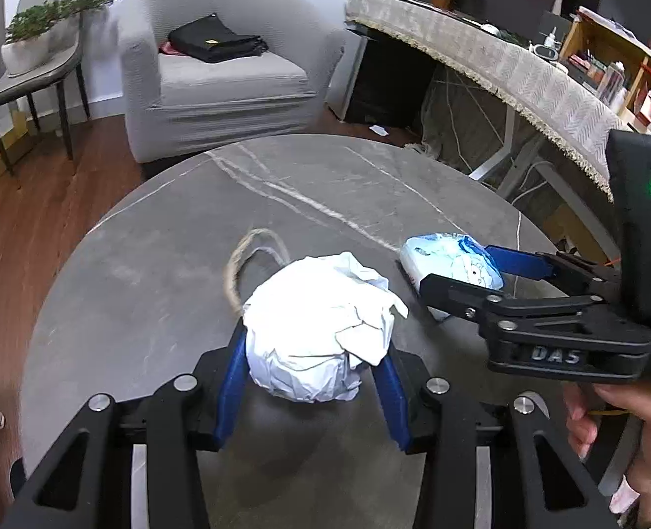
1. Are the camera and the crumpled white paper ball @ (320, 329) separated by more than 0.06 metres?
Yes
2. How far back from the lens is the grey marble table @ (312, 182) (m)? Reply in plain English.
I'd estimate 0.240 metres.
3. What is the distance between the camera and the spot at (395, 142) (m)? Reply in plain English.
I'd say 1.432 metres.
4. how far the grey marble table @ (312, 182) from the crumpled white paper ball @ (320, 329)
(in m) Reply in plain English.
Straight line: 0.170 metres.
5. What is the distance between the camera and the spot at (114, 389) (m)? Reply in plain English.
It's 0.113 metres away.
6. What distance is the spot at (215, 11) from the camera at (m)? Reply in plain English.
Approximately 0.854 metres.
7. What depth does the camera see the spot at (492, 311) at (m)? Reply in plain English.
Somewhere near 0.118 metres.
